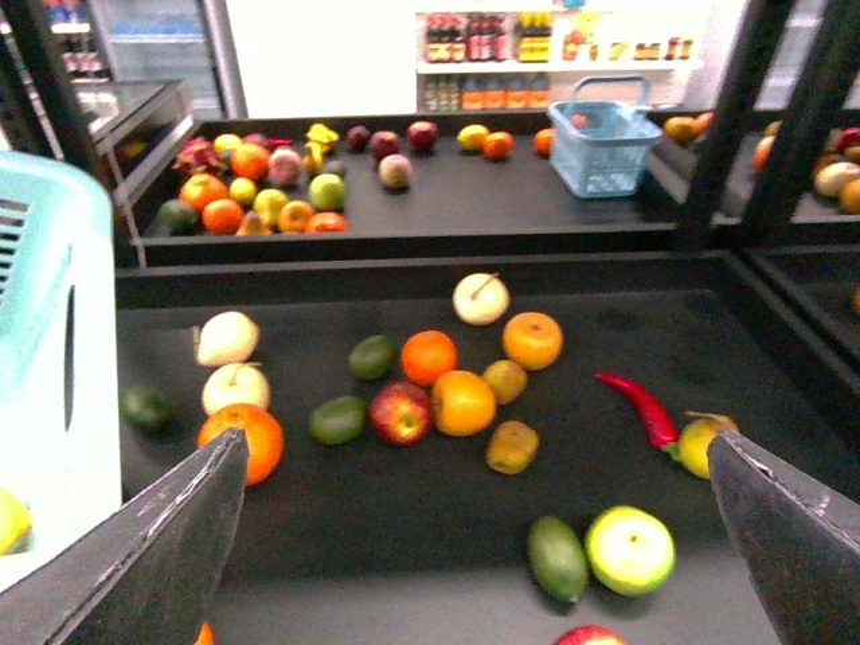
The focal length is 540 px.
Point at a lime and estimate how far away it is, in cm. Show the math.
Location: (339, 419)
Opposite edges: (309, 430), (365, 411)
Size in pixels = sqrt((365 - 309)^2 + (430 - 411)^2) = 59 px
Real size ≈ 7.6 cm
Depth = focal length * real size / size in pixels = 540 * 7.6 / 59 = 69.6 cm
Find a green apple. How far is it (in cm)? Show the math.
Location: (628, 543)
Opposite edges: (606, 586), (652, 517)
Size in pixels = sqrt((652 - 606)^2 + (586 - 517)^2) = 83 px
Real size ≈ 8.5 cm
Depth = focal length * real size / size in pixels = 540 * 8.5 / 83 = 55.3 cm
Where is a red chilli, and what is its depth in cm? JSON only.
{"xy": [655, 417], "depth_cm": 73.5}
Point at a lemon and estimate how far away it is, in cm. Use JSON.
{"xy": [470, 137], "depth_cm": 179.1}
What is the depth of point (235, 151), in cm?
162.1
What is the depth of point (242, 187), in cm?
138.7
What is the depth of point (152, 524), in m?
0.07
